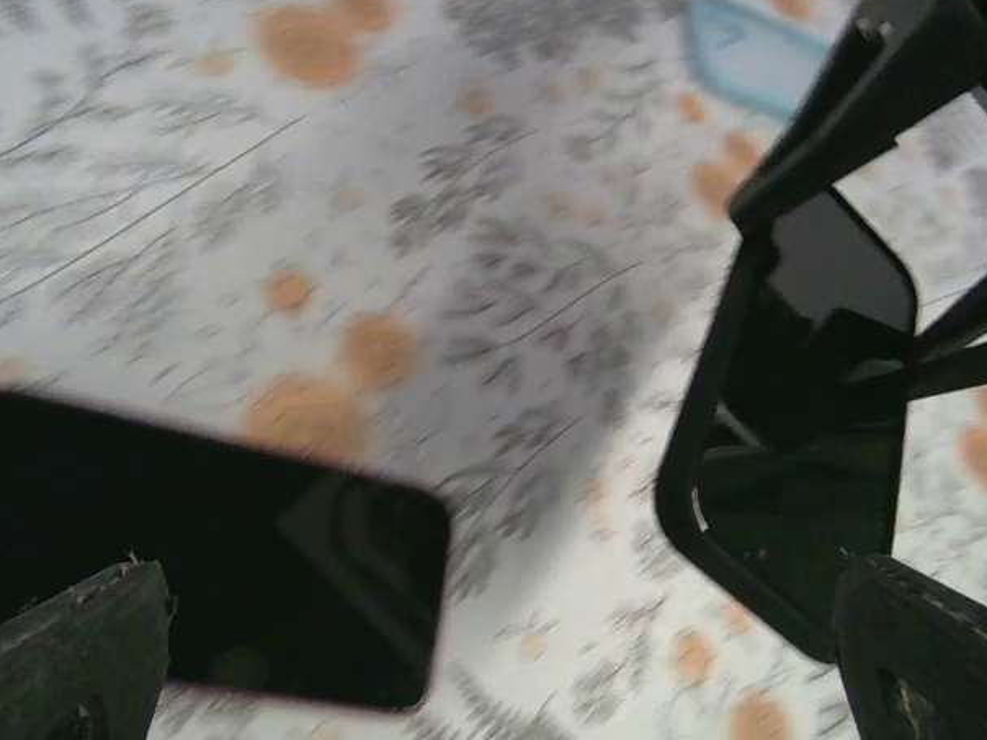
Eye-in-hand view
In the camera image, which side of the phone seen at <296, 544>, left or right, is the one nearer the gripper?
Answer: right
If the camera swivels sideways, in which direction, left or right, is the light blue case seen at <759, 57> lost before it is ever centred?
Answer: left
